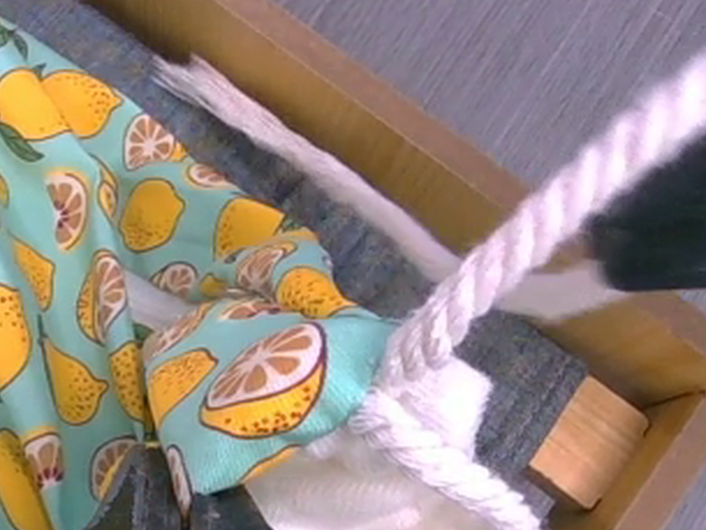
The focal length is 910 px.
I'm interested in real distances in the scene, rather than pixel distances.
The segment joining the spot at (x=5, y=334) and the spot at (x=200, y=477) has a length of 6.5 cm.
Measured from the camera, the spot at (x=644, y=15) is 39.2 cm away.
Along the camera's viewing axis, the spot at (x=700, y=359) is 22.9 cm out.
